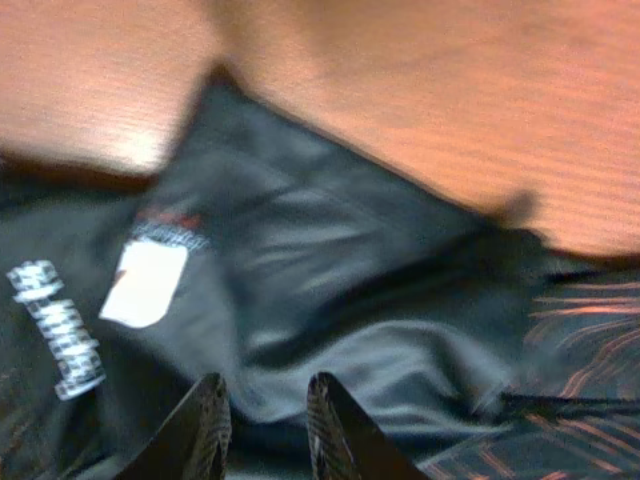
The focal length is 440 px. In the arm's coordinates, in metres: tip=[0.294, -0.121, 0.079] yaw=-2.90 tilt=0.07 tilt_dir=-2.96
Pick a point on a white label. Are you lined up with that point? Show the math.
White label: pixel (151, 266)
Spot straight below the gripper: (250, 225)
Gap right in the picture ≈ -0.041 m
Gap up in the picture ≈ -0.017 m
Picture right, in the arm's axes = (cos(yaw), sin(yaw)) = (cos(-2.90), sin(-2.90)) = (-0.971, -0.239)
Picture up, in the arm's axes = (-sin(yaw), cos(yaw)) = (0.239, -0.971)
Move = gap right * picture right + gap up * picture up = -0.041 * (-0.971, -0.239) + (-0.017) * (0.239, -0.971) = (0.036, 0.026) m
Target = tip + move = (0.294, -0.121) + (0.036, 0.026) = (0.330, -0.095) m
Distance to move = sqrt(0.036^2 + 0.026^2) = 0.044 m
Lined up (within 0.02 m)? 0.044 >= 0.02, so no
